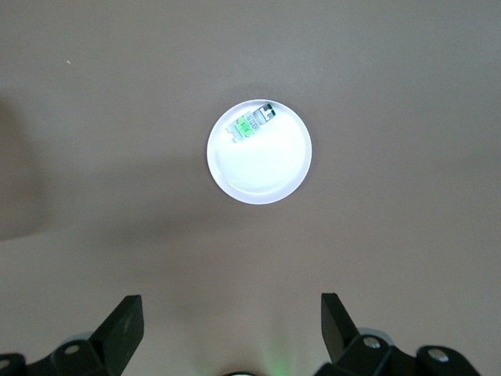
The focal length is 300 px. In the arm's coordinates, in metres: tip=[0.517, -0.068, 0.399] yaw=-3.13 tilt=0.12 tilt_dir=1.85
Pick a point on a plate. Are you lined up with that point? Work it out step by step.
Plate: at (261, 168)
Where the gripper would land: (236, 170)
Gap right in the image ≈ 0.045 m
Gap up in the image ≈ 0.003 m
Image right, in the arm's axes = (cos(yaw), sin(yaw)) = (cos(-3.13), sin(-3.13)) = (-1.000, -0.012)
Image up, in the arm's axes = (-sin(yaw), cos(yaw)) = (0.012, -1.000)
Move = gap right × image right + gap up × image up = 0.045 × (-1.000, -0.012) + 0.003 × (0.012, -1.000) = (-0.045, -0.004) m
New position = tip + move = (0.517, -0.068) + (-0.045, -0.004) = (0.472, -0.072) m
Length of the move = √((-0.045)² + (-0.004)²) = 0.045 m
Lined up (within 0.02 m)? 0.045 ≥ 0.02, so no
